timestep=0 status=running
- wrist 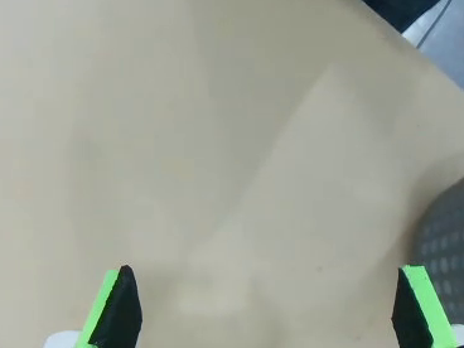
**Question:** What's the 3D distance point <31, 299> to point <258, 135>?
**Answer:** Approximately 27.9 cm

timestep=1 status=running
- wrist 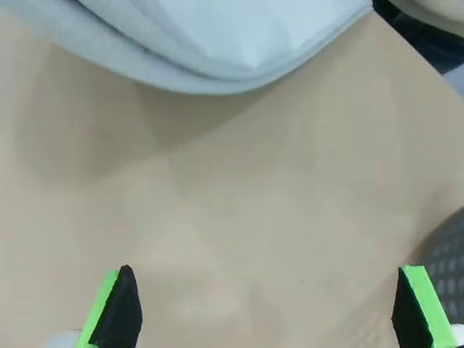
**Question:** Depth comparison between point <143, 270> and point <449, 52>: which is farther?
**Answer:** Point <449, 52>

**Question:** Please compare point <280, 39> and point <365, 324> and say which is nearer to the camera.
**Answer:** Point <365, 324>

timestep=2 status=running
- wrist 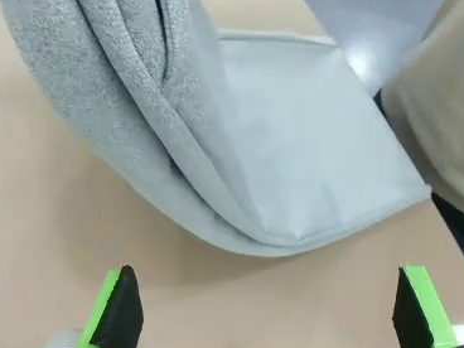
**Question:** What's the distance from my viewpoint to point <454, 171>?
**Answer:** Approximately 56.5 cm

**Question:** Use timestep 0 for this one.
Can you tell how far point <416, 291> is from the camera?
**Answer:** Approximately 11.6 cm

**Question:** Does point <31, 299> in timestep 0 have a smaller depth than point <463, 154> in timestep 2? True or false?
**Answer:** True

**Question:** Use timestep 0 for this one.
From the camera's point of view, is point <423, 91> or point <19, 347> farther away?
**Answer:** Point <423, 91>

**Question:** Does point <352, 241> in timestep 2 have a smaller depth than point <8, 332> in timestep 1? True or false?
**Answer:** False

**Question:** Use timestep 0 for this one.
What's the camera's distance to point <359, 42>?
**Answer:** Approximately 51.8 cm

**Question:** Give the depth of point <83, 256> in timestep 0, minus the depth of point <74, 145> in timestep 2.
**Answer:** -7.4 cm

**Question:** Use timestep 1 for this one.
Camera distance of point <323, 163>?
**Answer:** Approximately 47.3 cm

